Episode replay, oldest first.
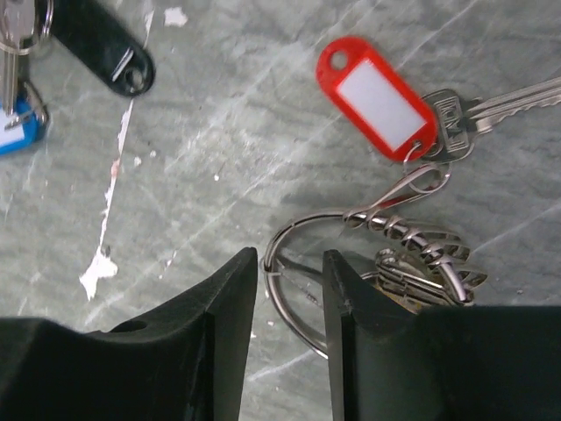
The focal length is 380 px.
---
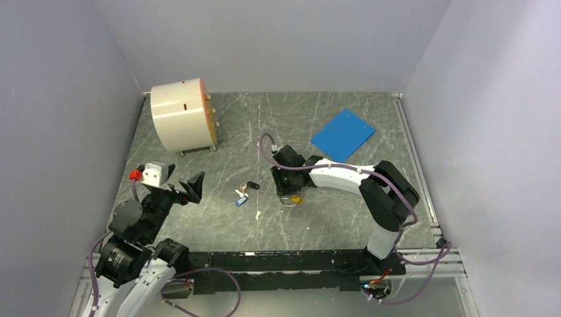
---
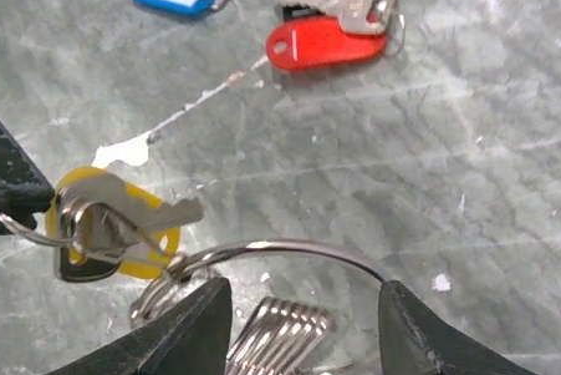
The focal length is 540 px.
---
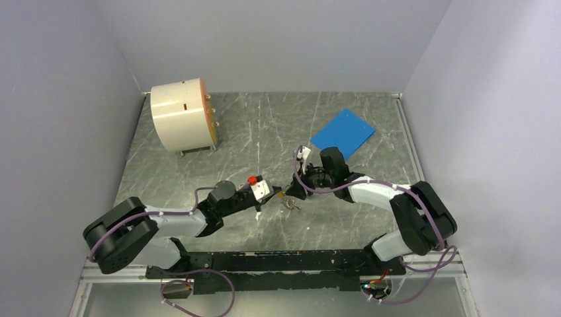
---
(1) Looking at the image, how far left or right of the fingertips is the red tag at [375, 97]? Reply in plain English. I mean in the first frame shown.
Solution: 1.2 inches to the right to line up with the red tag at [375, 97].
